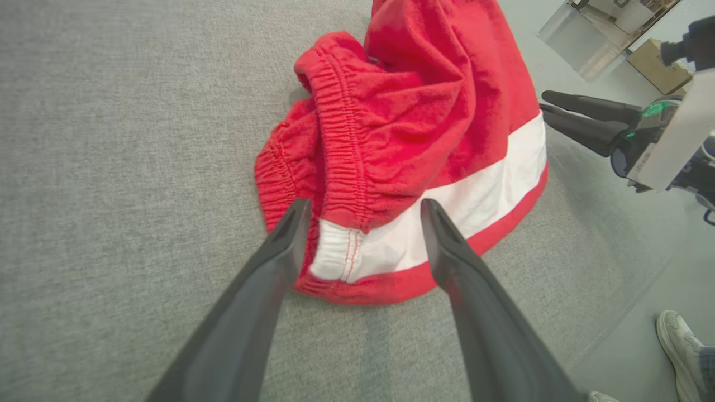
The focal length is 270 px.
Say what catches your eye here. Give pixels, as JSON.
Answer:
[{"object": "shoe", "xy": [679, 340]}]

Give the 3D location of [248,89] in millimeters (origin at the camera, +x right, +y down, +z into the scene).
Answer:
(-62, -59, 154)

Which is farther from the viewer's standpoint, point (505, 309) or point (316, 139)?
point (316, 139)

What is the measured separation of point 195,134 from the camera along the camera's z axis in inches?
5.09

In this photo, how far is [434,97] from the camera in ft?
0.406

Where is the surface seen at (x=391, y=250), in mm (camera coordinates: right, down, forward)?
(15, 25, 120)

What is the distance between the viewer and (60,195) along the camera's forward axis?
9.7 cm

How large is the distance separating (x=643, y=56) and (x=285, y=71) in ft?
11.536

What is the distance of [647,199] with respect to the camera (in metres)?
0.305

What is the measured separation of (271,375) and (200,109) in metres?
0.126

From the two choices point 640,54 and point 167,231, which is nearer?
point 167,231

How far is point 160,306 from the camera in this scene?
0.312 feet

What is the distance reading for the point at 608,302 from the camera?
201mm

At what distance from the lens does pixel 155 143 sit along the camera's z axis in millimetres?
120

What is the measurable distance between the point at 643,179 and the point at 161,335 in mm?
265

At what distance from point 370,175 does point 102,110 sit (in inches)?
4.89

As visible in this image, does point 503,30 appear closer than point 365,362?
No

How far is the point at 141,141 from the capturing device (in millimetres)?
118
